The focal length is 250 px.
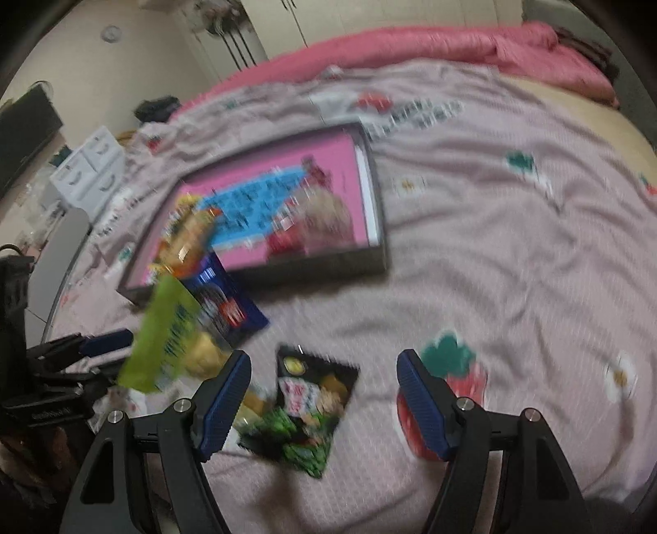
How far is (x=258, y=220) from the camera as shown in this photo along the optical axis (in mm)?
252

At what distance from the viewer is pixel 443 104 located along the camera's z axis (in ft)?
0.814

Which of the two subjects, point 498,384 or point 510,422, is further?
point 498,384

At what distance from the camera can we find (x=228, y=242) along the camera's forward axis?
0.248 metres

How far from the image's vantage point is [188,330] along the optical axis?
0.487 ft

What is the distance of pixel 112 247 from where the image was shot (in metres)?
0.339

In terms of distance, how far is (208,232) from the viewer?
0.837 ft

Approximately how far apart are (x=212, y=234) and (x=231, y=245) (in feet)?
0.144

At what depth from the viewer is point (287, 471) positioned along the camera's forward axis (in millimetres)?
121

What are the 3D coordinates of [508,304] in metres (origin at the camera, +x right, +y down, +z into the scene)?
(0.115, 0.011, 0.128)

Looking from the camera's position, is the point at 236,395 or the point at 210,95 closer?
the point at 236,395

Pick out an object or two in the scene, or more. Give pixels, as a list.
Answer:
- wall screen [24,136]

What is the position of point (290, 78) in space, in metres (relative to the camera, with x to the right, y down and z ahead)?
(-0.093, -0.555, 0.496)

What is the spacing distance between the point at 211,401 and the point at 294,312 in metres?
0.113

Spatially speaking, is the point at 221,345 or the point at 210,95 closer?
the point at 221,345

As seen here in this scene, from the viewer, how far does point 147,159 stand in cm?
53.6

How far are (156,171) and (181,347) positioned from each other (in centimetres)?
51.6

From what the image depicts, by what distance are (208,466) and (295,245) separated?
7.10 inches
